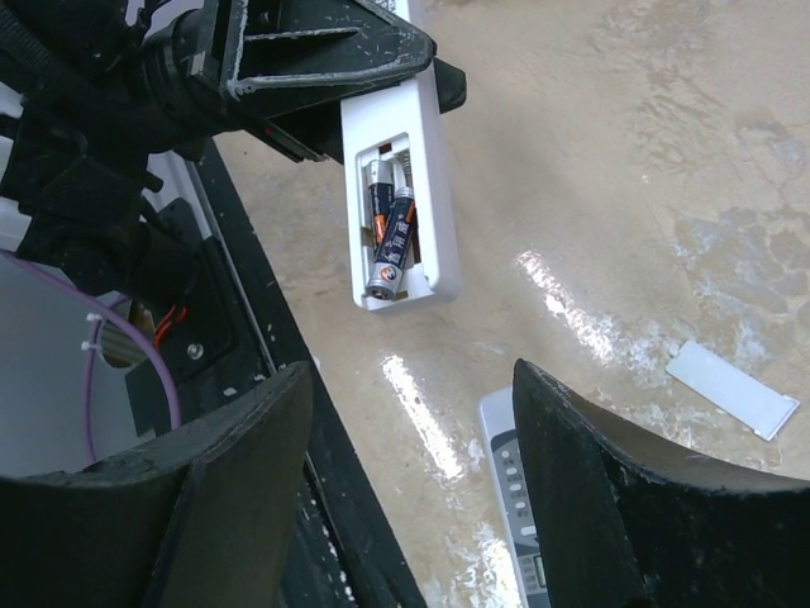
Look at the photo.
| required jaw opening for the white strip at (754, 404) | 2.4 cm |
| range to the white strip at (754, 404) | 26.7 cm |
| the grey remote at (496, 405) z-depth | 30.7 cm |
